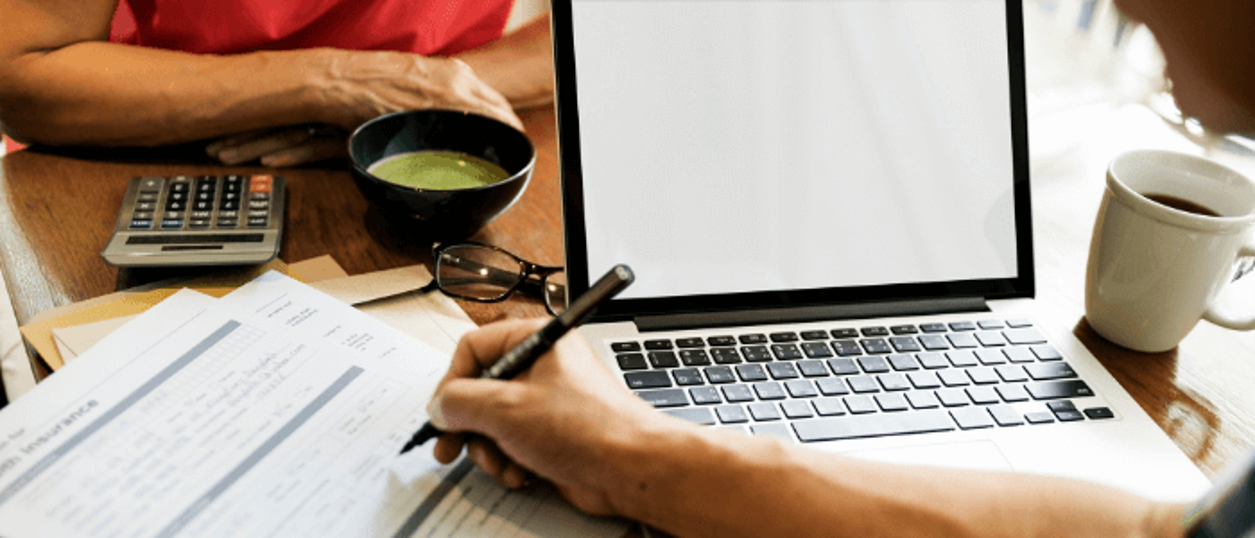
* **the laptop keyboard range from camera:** 0.528 meters
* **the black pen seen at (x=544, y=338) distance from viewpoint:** 0.441 meters
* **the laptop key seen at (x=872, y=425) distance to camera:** 0.498 meters
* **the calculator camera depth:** 0.612 meters
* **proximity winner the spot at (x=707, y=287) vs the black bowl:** The spot at (x=707, y=287)
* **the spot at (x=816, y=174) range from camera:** 0.578 meters
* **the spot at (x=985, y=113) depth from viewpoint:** 0.595 meters
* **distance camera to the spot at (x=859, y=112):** 0.584 meters
